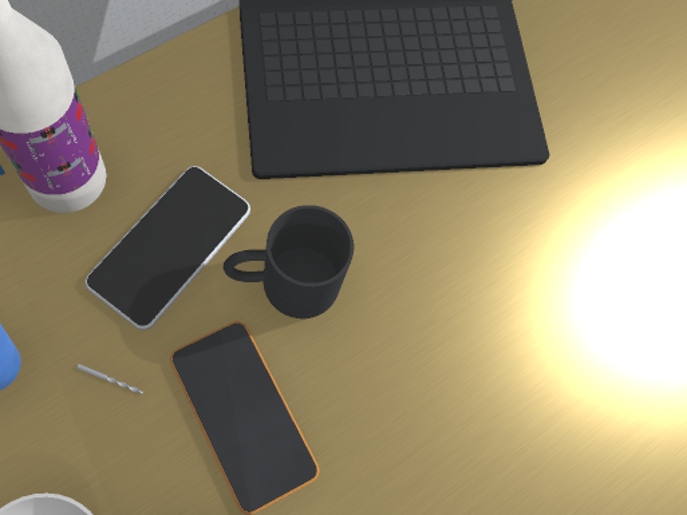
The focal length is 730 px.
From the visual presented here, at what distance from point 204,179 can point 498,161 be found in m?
0.30

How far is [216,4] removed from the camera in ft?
4.26

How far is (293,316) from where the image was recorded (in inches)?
26.70

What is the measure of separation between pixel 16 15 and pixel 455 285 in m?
0.45

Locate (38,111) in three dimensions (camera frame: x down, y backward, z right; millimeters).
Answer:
(-109, -533, -229)

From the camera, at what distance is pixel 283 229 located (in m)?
0.64

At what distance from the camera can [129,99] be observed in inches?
29.21

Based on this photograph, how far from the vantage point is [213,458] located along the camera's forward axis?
2.062 ft

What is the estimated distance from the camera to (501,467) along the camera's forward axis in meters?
0.66

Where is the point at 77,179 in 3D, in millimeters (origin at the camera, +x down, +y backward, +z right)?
(-70, -644, -240)

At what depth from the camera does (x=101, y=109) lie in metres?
0.73

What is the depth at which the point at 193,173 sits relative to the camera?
713 mm

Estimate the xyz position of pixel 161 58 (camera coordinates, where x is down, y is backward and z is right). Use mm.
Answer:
(-212, -765, -194)

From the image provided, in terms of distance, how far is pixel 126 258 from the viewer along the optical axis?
67.3cm
